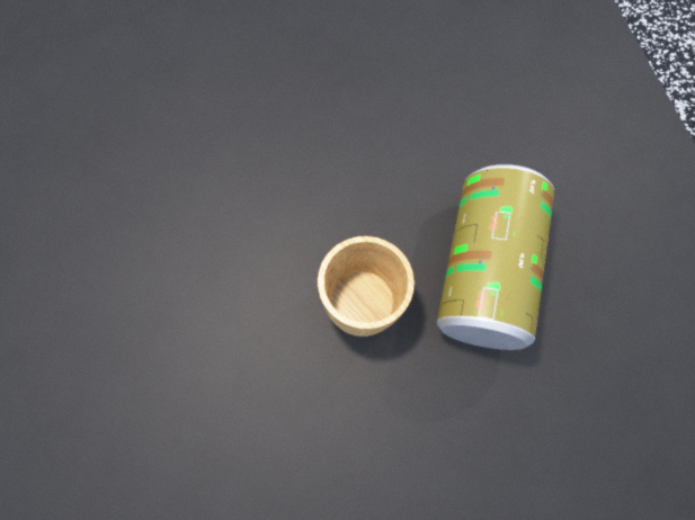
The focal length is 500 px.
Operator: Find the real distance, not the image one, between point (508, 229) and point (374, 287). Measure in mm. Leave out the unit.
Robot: 108
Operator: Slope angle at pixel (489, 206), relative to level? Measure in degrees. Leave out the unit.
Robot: 31
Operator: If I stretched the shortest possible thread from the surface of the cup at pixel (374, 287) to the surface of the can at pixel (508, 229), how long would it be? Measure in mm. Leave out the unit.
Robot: 25
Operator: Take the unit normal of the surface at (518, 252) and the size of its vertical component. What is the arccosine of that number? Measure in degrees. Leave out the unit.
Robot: 11
